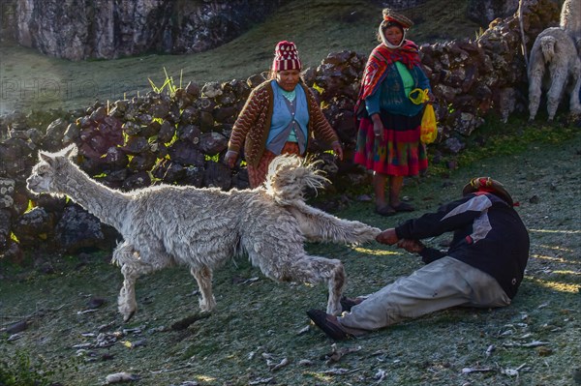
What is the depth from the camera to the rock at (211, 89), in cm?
907.8
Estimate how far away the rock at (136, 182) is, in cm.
881.2
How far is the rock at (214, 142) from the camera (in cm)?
898.4
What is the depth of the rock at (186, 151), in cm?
896.1
